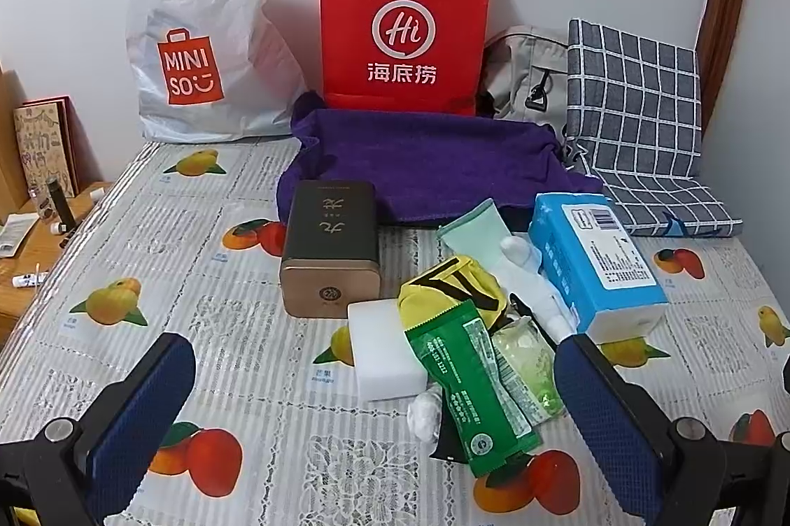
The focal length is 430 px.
To move the view from the white sponge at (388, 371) over to the blue tissue pack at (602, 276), should the frame pan right or left? -> right
If you could just squeeze the white Miniso bag at (217, 74) through an opening, would the white sponge make it through that same opening? -> yes
If each were laid down on its own shelf, which would need the longer shelf, the white sponge or the white Miniso bag at (217, 74)? -> the white Miniso bag
Sorting the green sachet at (450, 345) and the blue tissue pack by pixel x in ascending order, which comes first, the green sachet at (450, 345) or the blue tissue pack? -> the green sachet
If the white Miniso bag at (217, 74) slid sideways at a constant speed, which way, left or right, would get it out of the photo later? -> right
